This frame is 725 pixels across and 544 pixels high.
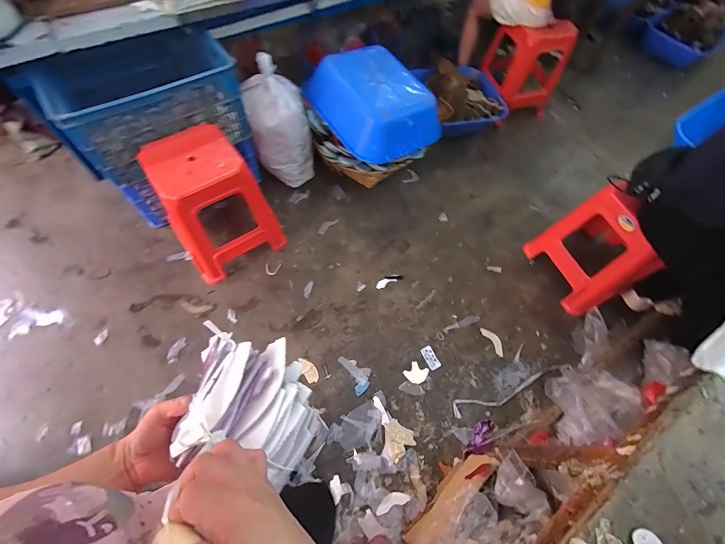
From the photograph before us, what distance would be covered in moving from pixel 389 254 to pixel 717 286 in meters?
1.21

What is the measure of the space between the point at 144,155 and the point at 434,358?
1.30 meters

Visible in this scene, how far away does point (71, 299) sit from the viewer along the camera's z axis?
135.6cm

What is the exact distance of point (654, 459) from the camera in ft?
1.86

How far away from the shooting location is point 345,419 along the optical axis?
1197 mm

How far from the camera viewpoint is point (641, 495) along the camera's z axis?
0.53m

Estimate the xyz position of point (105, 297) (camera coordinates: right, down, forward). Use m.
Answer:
(-1.095, 0.110, 1.372)

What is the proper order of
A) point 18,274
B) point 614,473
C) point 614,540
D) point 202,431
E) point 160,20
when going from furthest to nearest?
point 18,274
point 160,20
point 614,473
point 614,540
point 202,431

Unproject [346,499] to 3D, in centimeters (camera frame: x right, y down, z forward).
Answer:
(-5.3, 76.2, 107.4)

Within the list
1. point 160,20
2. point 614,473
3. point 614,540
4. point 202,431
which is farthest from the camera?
point 160,20

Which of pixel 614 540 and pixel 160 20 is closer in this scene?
pixel 614 540

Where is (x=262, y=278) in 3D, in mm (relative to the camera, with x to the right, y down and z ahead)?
(-446, 30, 1439)

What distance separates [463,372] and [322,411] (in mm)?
580

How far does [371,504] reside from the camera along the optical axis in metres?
1.08

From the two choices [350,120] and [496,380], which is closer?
[496,380]

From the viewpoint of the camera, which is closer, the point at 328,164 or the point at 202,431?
the point at 202,431

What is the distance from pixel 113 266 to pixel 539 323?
6.217 ft

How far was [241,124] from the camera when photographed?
4.405ft

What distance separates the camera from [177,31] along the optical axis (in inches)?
46.61

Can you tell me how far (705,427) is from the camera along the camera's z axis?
1.974 feet

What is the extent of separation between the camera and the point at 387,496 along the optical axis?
1087mm

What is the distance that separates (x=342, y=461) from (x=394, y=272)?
78.8 cm

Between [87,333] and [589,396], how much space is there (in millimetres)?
1886
